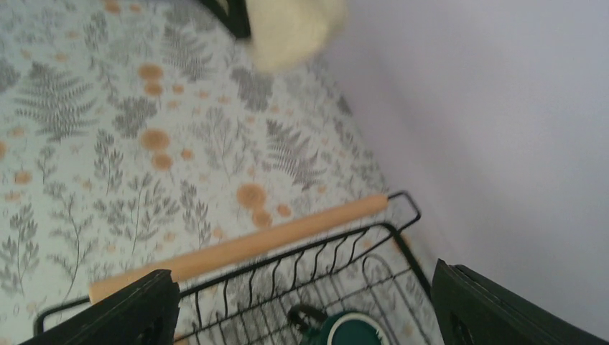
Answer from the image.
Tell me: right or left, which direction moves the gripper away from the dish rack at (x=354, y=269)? left
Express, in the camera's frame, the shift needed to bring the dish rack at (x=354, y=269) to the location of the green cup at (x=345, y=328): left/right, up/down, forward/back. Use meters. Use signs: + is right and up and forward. [-0.034, -0.013, -0.159]
